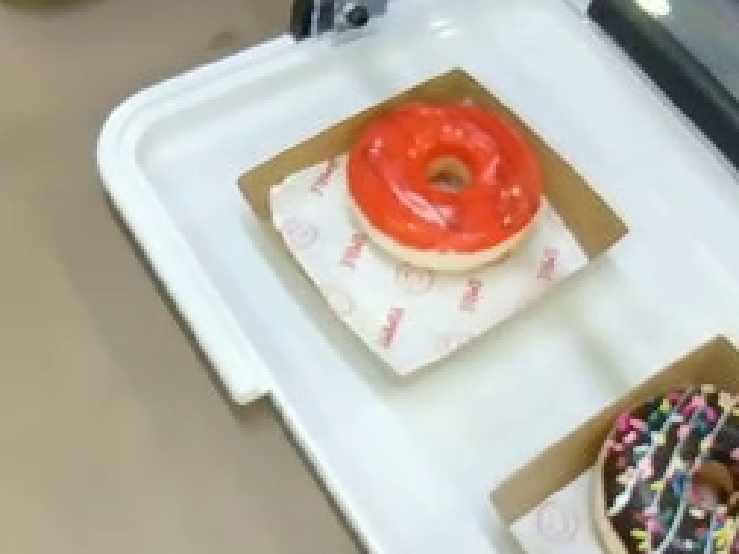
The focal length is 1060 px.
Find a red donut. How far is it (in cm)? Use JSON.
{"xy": [444, 174], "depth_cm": 49.8}
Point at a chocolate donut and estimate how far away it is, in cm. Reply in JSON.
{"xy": [705, 493], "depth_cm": 41.6}
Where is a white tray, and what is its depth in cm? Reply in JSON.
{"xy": [412, 452], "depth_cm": 45.7}
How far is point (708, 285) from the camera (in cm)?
51.0
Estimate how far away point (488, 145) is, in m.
0.50
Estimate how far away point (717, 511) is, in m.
0.41
